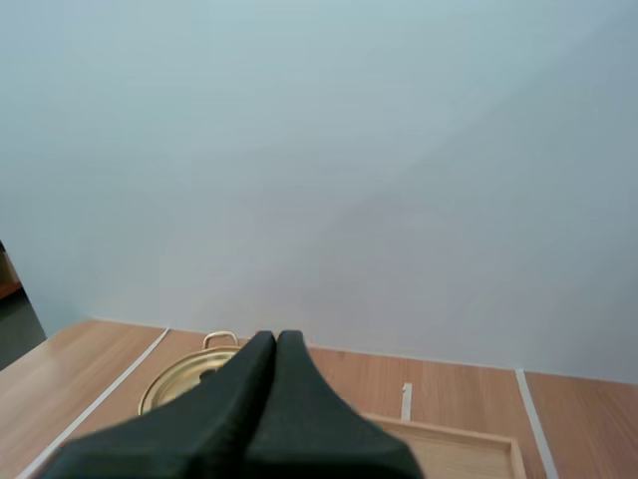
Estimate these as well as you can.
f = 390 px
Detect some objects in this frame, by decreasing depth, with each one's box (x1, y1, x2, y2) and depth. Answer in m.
- gold metal tray: [138, 331, 240, 415]; 0.472 m
- wooden tray: [364, 414, 526, 479]; 0.415 m

